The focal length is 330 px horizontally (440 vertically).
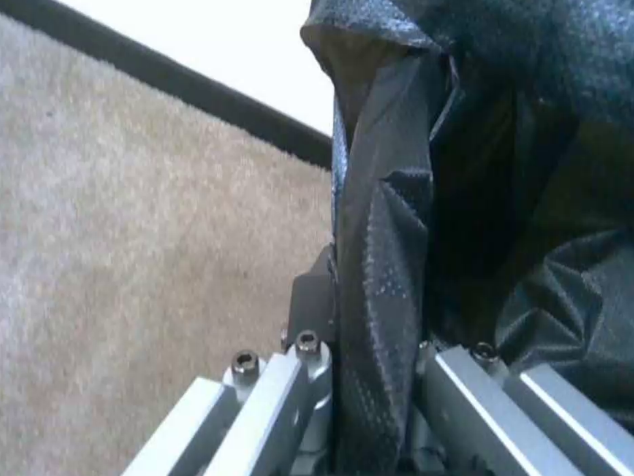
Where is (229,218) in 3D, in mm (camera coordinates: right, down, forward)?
(-134, -22, 509)

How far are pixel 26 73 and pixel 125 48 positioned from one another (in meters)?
0.140

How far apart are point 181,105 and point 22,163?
0.223 meters

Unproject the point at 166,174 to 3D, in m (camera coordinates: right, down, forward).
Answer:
(-0.229, -0.072, 0.505)

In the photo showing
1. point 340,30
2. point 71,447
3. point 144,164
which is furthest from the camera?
point 144,164

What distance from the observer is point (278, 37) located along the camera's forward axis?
47.5cm

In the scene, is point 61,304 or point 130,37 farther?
point 130,37

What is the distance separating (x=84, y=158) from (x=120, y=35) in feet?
0.514

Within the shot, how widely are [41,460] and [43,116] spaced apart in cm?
35.1

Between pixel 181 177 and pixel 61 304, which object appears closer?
pixel 61 304

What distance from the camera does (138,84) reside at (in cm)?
54.5

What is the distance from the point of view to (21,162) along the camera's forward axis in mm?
445

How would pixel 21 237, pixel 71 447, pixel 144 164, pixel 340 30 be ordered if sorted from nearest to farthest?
pixel 340 30
pixel 71 447
pixel 21 237
pixel 144 164

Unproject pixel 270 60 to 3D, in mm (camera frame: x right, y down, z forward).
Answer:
(-70, -200, 500)

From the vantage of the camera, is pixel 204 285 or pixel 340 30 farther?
pixel 204 285

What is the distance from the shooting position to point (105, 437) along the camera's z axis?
363 mm

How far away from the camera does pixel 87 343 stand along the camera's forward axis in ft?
1.289

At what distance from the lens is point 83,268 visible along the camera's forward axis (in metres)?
0.422

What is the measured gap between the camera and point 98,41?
52.0 cm

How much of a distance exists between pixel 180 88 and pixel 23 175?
0.765 feet

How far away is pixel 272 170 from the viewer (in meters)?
0.570

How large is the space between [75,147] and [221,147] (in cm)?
20.4

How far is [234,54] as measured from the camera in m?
0.502
